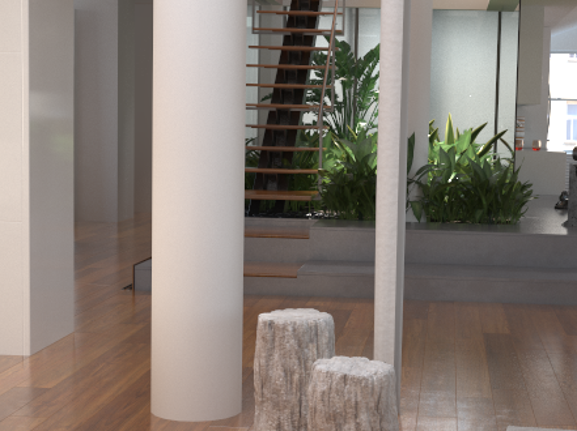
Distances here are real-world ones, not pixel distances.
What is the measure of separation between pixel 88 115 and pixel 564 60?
7.79m

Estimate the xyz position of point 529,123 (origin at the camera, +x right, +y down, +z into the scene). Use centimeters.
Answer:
(295, -113, 1404)

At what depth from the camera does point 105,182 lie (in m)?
11.8

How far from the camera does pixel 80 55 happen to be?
38.4 feet

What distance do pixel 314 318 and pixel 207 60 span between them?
3.14 ft

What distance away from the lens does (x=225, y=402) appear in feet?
13.6

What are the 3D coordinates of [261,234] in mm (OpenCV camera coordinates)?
(-176, 125, 7669)

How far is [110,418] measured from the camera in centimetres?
416

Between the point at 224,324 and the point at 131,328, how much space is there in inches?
74.3

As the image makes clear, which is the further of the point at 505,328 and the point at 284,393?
the point at 505,328

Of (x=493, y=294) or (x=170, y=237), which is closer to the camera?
(x=170, y=237)

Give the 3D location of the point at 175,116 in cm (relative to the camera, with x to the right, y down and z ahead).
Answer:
(-38, -34, 405)

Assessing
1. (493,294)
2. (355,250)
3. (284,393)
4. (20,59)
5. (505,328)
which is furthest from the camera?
(355,250)

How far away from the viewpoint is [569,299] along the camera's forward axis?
6.84 meters

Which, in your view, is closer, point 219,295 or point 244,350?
point 219,295

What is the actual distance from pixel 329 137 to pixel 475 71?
3.40 meters

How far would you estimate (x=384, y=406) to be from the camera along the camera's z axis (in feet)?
11.3

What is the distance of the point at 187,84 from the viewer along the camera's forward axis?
4027mm

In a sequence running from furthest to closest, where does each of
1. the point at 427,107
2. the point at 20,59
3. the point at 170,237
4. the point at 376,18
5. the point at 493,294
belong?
the point at 376,18
the point at 427,107
the point at 493,294
the point at 20,59
the point at 170,237

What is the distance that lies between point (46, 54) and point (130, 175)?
22.6ft

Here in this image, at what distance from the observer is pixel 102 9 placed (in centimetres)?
1163

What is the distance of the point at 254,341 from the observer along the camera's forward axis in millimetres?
5606

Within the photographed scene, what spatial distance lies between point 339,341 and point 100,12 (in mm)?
6873
